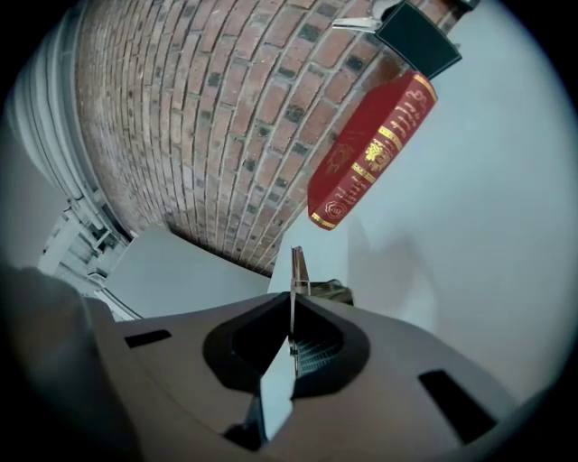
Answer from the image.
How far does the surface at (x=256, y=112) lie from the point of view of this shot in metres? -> In this image, the depth of the surface at (x=256, y=112) is roughly 0.275 m.
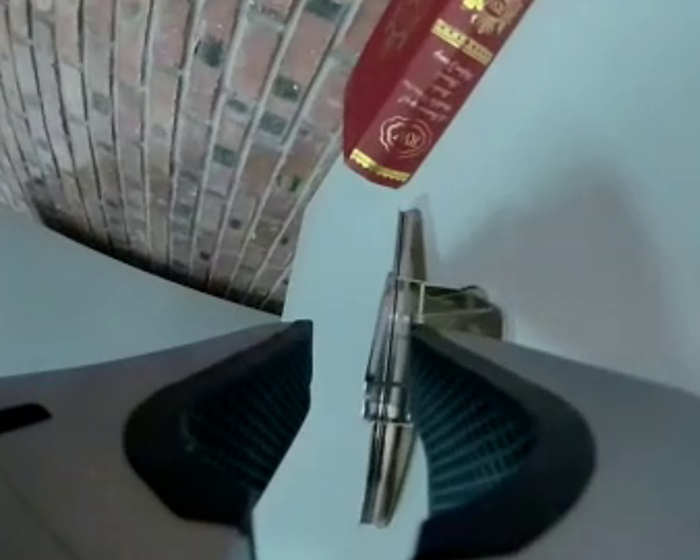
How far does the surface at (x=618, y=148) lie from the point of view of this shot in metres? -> In this image, the depth of the surface at (x=618, y=148) is roughly 0.077 m.
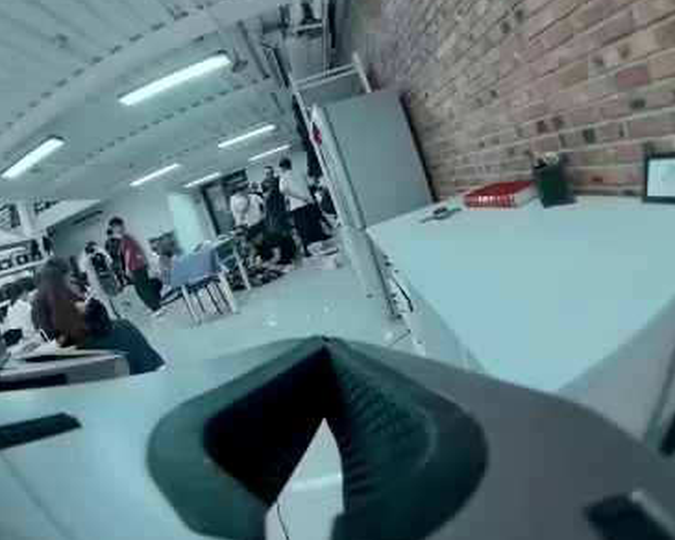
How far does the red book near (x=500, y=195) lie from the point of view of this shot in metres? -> In this image, the depth of the red book near (x=500, y=195) is roughly 0.863 m.
